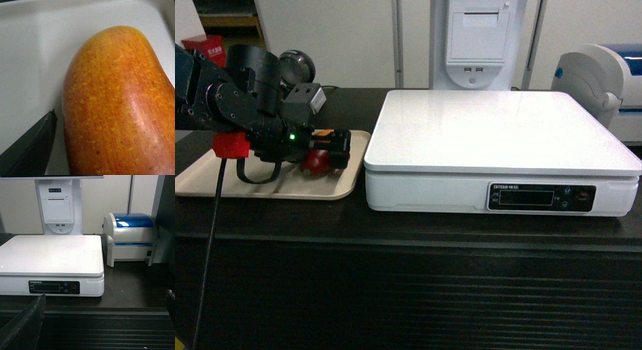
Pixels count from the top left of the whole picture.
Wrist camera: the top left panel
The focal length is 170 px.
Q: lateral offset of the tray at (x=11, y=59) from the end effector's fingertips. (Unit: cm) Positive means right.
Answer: -7.9
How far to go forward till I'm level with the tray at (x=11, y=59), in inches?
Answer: 1.5
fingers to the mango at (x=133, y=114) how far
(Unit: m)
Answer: 0.039
